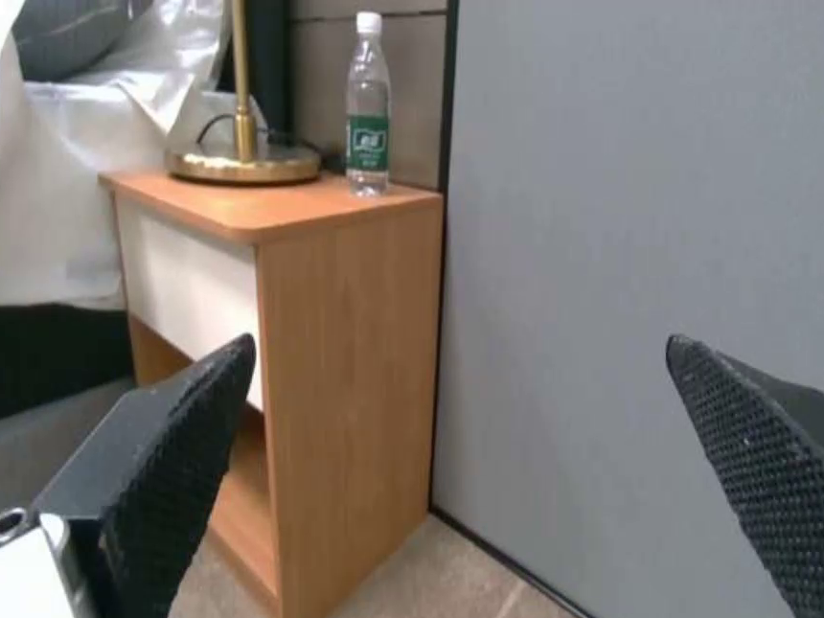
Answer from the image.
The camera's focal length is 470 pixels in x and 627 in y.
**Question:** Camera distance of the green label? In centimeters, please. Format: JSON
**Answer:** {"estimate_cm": 61.1}

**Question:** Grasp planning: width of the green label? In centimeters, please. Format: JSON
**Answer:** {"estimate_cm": 5.5}

